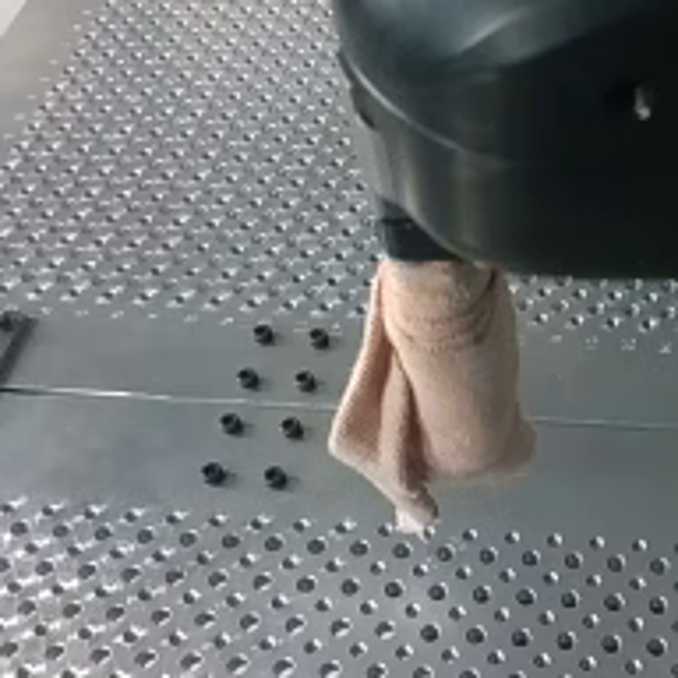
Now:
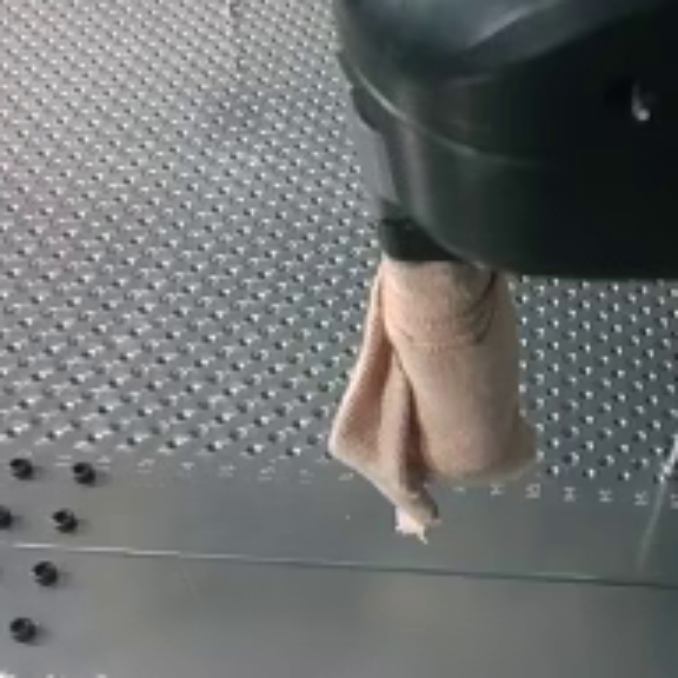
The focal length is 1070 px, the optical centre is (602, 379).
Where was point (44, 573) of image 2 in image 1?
[291, 428]
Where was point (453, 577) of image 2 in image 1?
[665, 432]
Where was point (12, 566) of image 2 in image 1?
[262, 422]
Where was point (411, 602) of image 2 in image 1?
[625, 455]
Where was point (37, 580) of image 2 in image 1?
[285, 435]
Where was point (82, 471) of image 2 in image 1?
[318, 337]
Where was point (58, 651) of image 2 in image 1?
[308, 497]
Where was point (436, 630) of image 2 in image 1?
[650, 481]
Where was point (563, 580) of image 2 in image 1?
out of view
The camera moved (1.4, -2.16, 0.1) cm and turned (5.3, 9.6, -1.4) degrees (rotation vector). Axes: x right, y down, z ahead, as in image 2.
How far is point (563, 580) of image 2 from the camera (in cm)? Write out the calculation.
In image 1: out of view, so can't triangulate
Depth ≈ 54.4 cm
